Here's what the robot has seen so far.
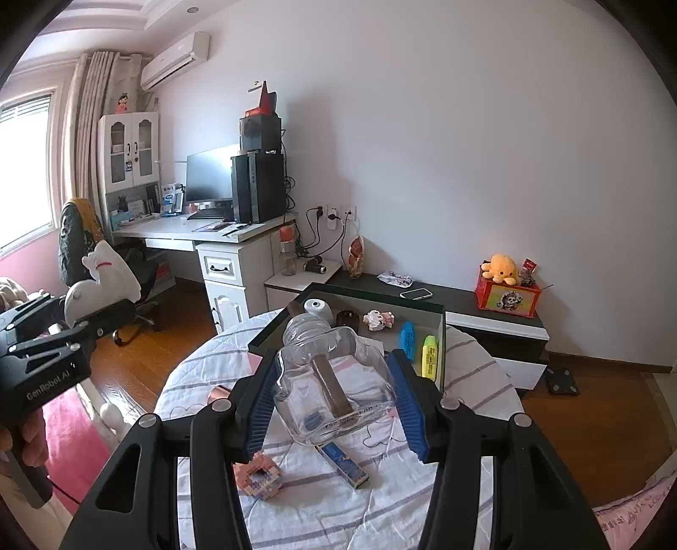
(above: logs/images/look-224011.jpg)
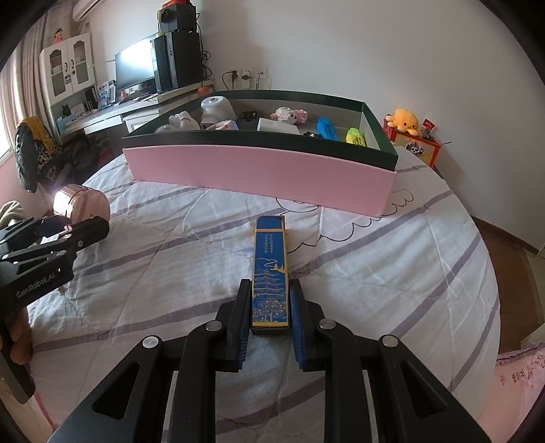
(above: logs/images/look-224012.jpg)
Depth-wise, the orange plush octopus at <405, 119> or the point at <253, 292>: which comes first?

The point at <253, 292>.

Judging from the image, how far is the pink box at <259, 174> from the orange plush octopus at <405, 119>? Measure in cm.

~104.4cm.

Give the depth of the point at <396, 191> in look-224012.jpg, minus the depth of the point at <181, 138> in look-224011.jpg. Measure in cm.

-135.8cm.

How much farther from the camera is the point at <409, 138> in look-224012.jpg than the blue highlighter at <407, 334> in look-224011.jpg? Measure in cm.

36.8cm.

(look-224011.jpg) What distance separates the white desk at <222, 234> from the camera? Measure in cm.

~107.8cm.

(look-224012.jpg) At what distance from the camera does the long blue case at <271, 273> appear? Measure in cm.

~10.9cm.

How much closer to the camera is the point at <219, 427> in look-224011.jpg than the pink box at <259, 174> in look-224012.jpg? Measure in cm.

10.2cm.

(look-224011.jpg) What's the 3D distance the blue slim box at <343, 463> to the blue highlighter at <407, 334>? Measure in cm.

~25.7cm.

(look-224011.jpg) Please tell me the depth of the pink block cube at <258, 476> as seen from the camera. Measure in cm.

~20.4cm.

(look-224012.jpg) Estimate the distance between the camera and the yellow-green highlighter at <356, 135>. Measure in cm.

~23.9cm.

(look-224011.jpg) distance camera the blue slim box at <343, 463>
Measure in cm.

~23.3cm.

